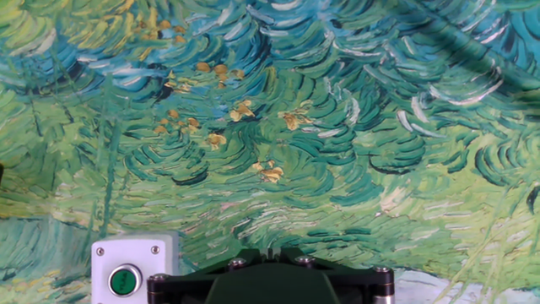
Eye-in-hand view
The spot at pixel column 80, row 135 is at a depth of 448 mm.
Measured from the camera, the spot at pixel column 138, row 179 is 448 mm away.
The depth of the spot at pixel column 144, row 22 is 459 mm.
The Euclidean distance from the spot at pixel column 185, row 261 to the spot at pixel column 80, row 135 measures 191 mm.
The spot at pixel column 429, row 85 sits 473 mm from the camera.
The depth of the spot at pixel column 332, row 200 is 459 mm.
